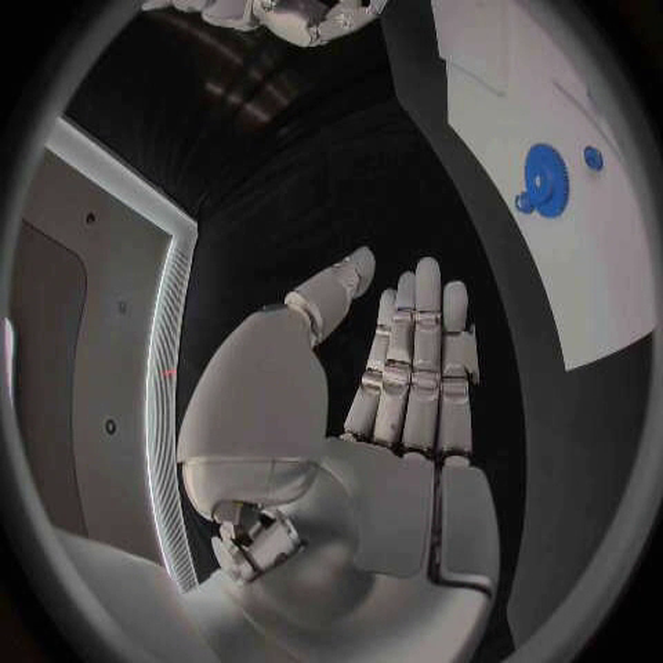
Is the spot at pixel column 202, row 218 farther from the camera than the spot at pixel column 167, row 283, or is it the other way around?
the spot at pixel column 202, row 218
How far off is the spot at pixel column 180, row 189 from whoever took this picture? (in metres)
about 1.102 m
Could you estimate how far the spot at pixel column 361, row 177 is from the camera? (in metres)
about 0.767 m
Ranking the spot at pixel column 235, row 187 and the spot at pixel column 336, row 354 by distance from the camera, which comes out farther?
the spot at pixel column 235, row 187
